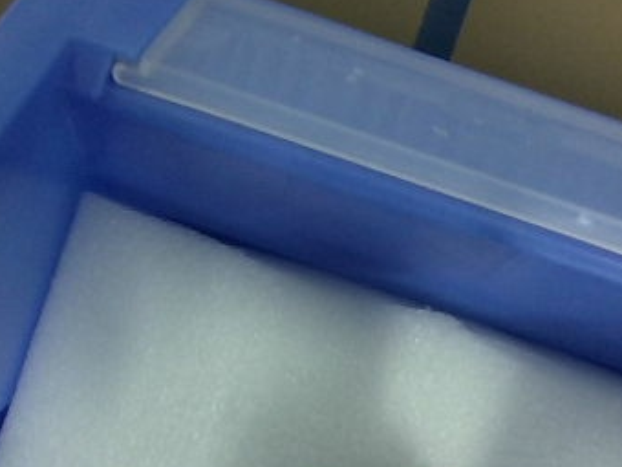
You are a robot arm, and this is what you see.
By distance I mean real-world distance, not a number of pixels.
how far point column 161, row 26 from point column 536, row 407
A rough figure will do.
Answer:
0.12 meters.
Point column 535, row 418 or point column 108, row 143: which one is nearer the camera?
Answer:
Point column 108, row 143.
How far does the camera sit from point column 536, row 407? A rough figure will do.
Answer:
0.20 meters.
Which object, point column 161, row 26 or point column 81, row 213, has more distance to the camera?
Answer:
Point column 81, row 213.
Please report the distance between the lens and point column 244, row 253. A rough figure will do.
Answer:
0.19 meters.
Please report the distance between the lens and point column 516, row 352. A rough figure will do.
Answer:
0.20 meters.
